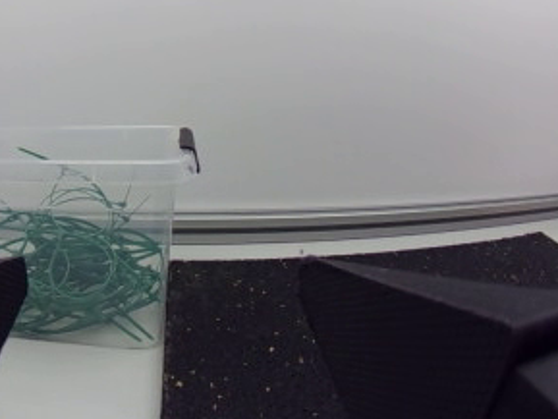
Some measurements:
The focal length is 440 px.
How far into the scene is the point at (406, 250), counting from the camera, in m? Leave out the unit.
0.587
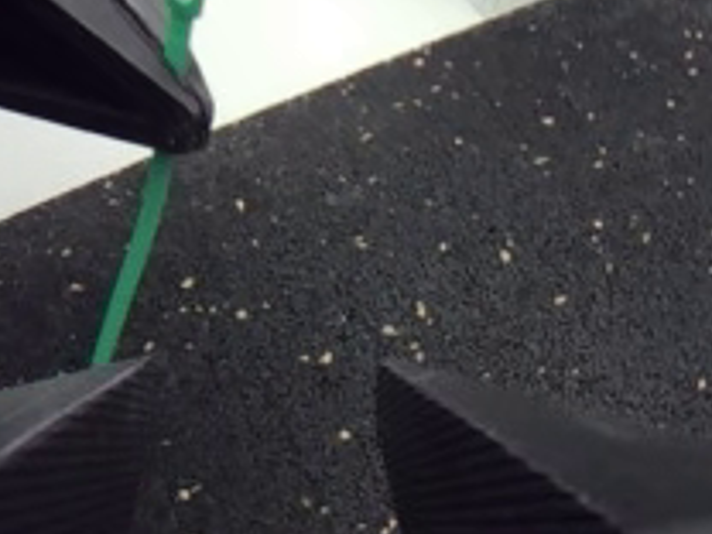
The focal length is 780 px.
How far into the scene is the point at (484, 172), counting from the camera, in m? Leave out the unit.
0.409
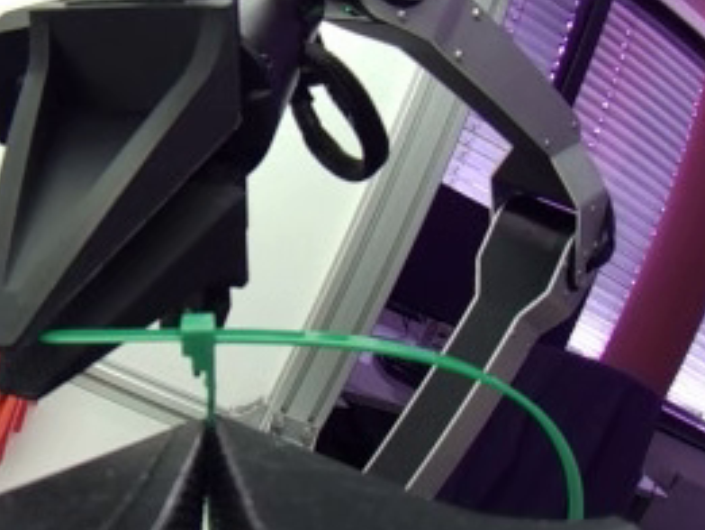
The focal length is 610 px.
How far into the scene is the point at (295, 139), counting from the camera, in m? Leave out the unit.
0.760
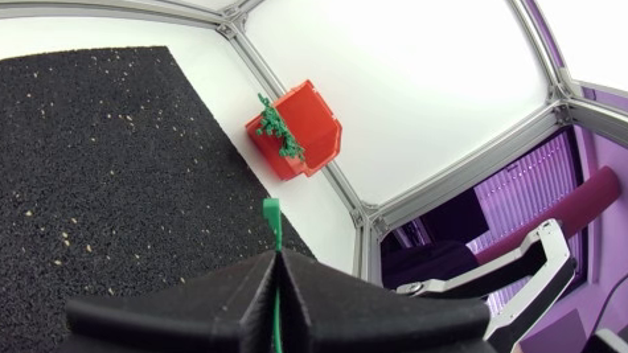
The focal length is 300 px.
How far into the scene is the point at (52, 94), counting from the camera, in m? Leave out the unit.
0.198
